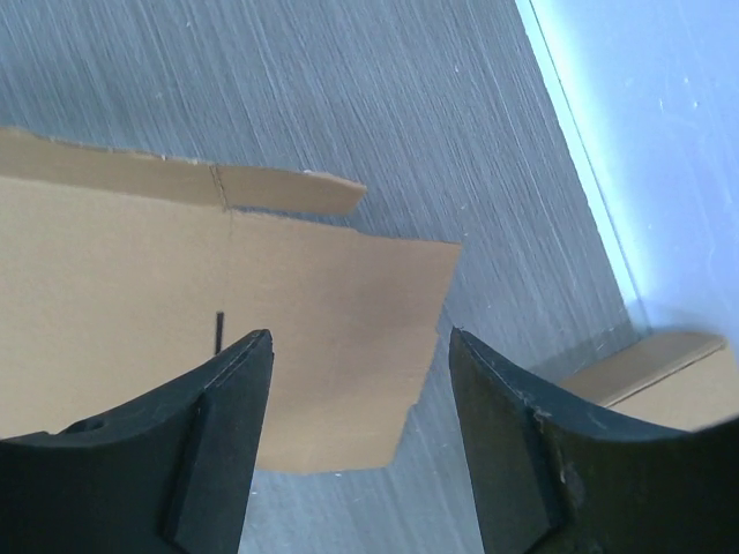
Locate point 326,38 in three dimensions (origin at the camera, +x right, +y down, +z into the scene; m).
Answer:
(-0.027, -0.180, 0.333)

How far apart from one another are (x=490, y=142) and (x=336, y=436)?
0.825 ft

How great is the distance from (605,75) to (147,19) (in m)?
0.34

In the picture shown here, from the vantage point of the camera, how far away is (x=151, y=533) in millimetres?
71

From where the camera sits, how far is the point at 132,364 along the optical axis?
0.29 meters

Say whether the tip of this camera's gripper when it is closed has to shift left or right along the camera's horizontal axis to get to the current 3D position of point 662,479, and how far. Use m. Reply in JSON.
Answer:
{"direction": "right", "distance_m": 0.034}

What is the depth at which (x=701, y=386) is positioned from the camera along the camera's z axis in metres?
0.31

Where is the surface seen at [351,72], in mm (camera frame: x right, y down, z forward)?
(-9, -156, 336)

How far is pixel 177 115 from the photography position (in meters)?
0.31

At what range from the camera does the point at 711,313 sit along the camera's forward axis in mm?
331

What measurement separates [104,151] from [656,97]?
37.6 centimetres

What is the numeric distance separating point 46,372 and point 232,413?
9.73 inches

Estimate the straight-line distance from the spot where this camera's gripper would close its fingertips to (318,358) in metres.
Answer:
0.18

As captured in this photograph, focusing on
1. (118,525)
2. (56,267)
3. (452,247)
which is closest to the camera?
(118,525)

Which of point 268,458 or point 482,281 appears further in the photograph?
point 482,281

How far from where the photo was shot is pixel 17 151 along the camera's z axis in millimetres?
287

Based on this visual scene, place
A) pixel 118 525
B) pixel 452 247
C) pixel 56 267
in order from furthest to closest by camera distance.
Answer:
pixel 452 247 → pixel 56 267 → pixel 118 525

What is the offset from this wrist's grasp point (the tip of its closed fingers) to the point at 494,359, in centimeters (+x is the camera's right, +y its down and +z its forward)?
(3.5, 0.1, -3.7)

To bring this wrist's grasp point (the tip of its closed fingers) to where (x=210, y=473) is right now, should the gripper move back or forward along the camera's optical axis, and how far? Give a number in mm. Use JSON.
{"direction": "back", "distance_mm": 57}

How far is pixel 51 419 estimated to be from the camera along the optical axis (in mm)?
284

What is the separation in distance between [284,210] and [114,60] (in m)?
0.15

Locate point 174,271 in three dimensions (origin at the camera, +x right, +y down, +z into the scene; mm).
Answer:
(-127, -7, 304)

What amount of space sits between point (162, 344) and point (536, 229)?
29.0cm

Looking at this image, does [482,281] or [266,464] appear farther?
[482,281]

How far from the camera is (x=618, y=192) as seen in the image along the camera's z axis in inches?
14.39

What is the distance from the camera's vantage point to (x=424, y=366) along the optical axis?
0.34 m

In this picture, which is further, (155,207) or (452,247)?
(452,247)
